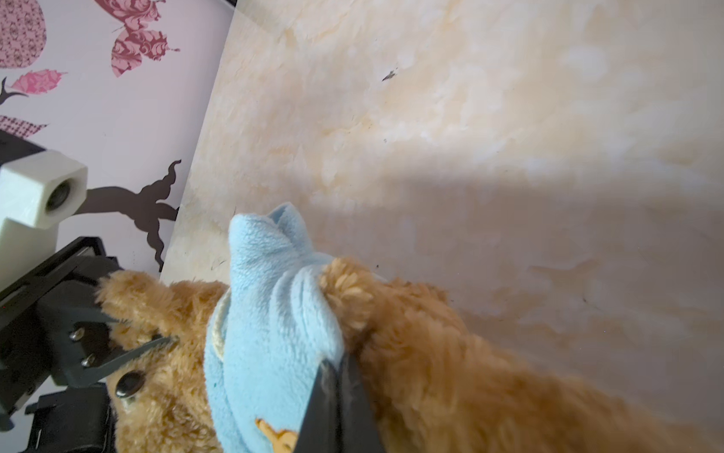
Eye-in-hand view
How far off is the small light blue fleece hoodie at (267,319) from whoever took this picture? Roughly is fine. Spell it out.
Four inches
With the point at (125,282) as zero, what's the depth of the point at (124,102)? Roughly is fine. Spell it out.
Fifteen inches
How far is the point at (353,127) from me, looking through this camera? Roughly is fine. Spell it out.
Eleven inches
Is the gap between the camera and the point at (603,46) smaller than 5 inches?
No
